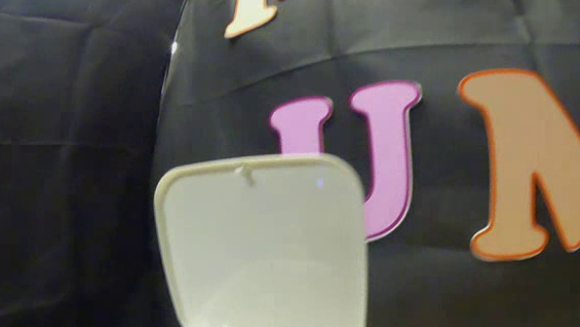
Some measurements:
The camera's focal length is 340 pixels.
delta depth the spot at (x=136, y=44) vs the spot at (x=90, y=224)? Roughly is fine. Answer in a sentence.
How much farther the spot at (x=136, y=44) is than the spot at (x=90, y=224) from the camera: 7 inches.
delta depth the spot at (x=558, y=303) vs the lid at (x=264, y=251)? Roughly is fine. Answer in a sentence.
How much farther the spot at (x=558, y=303) is than the lid at (x=264, y=251) from the camera: 4 inches.
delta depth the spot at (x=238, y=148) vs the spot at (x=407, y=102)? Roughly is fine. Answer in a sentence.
How much farther the spot at (x=238, y=148) is than the spot at (x=407, y=102) from the camera: 10 inches.
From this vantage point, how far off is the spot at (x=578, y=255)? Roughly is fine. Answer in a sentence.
The distance between the lens and the spot at (x=578, y=255) is 14 inches.
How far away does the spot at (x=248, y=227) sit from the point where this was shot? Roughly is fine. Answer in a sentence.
The spot at (x=248, y=227) lies at roughly 10 inches from the camera.
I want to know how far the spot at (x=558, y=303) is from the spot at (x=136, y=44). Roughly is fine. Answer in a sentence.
In the real scene, the spot at (x=558, y=303) and the spot at (x=136, y=44) are separated by 53 inches, point to point.
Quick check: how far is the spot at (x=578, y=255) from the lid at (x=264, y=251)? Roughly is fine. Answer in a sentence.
From the spot at (x=578, y=255) to the lid at (x=264, y=251) it is 19 inches.
